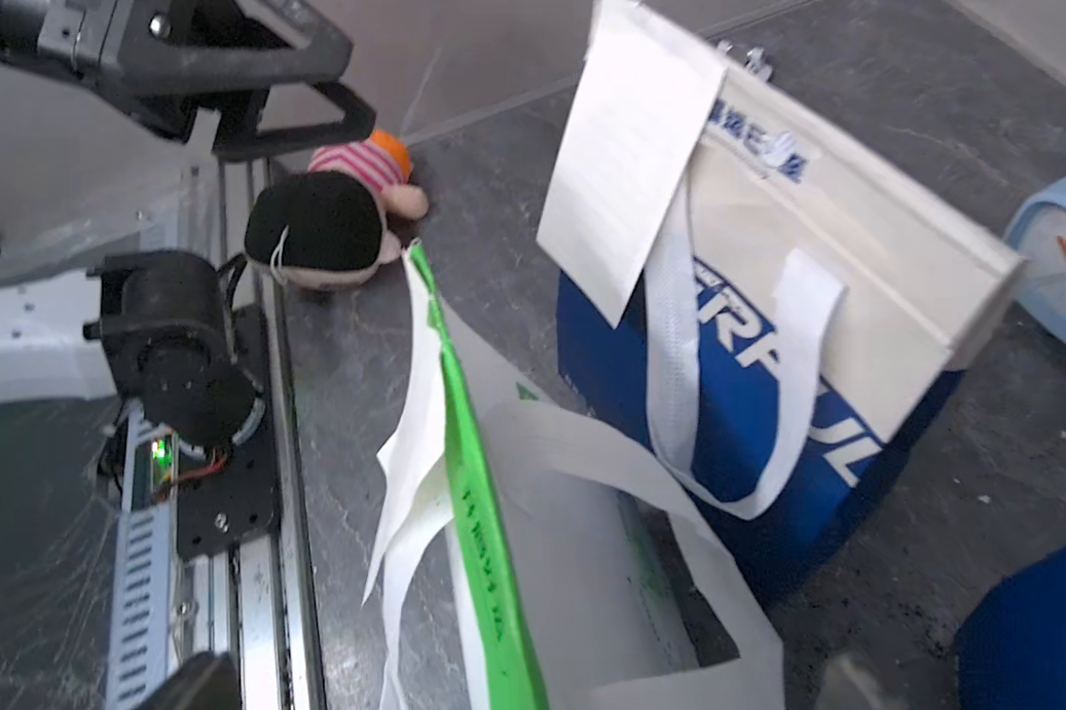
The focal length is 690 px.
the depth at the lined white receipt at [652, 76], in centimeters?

approx. 29.8 centimeters

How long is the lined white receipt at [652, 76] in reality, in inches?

approx. 5.5 inches

